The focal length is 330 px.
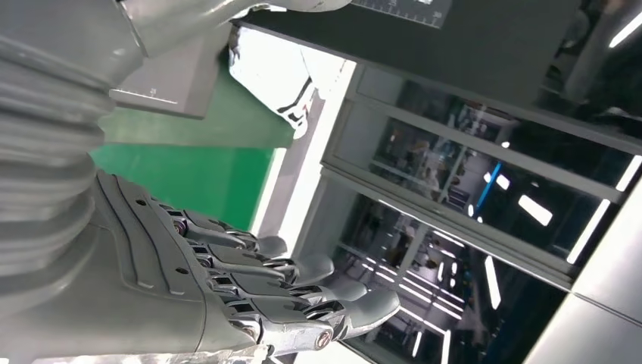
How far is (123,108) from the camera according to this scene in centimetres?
41.0
